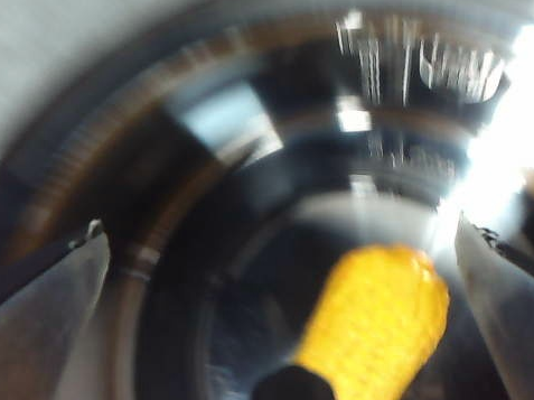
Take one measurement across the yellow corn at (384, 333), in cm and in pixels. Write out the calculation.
Real size ≈ 4.0 cm
Edges: (318, 302), (432, 355)
Apparent size = √((432 - 318)² + (355 - 302)²) = 126 px
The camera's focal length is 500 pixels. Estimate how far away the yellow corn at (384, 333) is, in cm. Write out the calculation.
Distance from the camera = focal length · real size / apparent size = 500 · 4.0 / 126 = 15.9 cm
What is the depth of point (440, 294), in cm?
16.9
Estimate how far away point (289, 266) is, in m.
0.23
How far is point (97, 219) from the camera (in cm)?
19.4
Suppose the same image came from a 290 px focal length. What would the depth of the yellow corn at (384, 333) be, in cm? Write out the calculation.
Distance from the camera = focal length · real size / apparent size = 290 · 4.0 / 126 = 9.2 cm
